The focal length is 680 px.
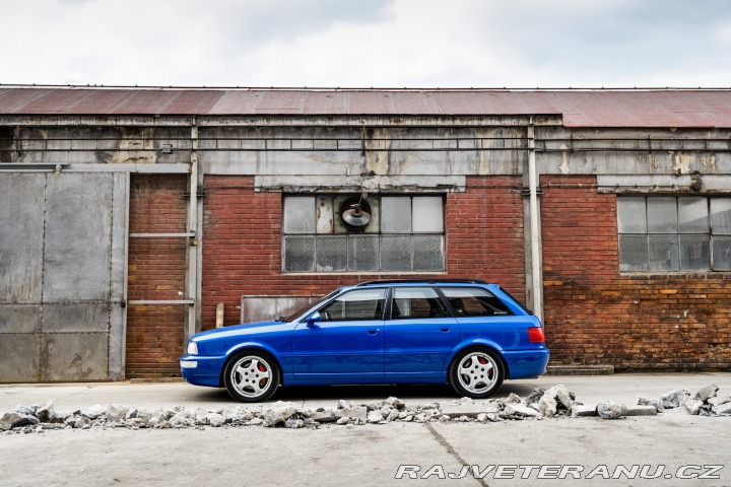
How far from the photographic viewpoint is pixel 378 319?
8125mm

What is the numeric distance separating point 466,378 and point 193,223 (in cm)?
523

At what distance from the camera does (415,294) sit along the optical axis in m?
8.30

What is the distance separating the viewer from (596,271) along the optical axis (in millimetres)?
11133

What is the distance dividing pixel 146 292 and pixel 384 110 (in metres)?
5.13

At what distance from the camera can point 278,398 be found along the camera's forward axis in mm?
8352

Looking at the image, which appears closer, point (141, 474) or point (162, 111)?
point (141, 474)

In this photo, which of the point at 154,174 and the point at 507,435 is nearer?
the point at 507,435

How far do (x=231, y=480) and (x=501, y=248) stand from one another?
7440mm

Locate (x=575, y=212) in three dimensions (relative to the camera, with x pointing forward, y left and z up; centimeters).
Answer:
(1127, -347, 51)

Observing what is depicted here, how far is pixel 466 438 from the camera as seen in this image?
5.76m

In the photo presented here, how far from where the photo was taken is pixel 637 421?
6.51 meters

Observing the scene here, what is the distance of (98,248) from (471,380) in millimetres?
6274

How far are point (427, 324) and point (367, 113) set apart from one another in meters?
4.62

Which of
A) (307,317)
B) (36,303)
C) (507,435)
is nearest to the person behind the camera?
(507,435)

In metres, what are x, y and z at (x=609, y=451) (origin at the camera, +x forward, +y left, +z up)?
(5.28, -1.89, -1.62)

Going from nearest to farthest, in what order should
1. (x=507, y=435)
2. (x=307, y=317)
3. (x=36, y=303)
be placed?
(x=507, y=435) → (x=307, y=317) → (x=36, y=303)

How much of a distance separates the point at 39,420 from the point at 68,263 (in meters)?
4.71

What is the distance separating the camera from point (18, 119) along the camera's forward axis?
36.1 feet

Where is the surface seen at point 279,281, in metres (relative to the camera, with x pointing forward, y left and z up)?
(10.94, 1.38, -0.61)

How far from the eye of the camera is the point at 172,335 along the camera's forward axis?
10789 mm

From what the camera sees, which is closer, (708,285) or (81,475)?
(81,475)

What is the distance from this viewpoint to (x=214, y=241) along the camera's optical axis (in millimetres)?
10969
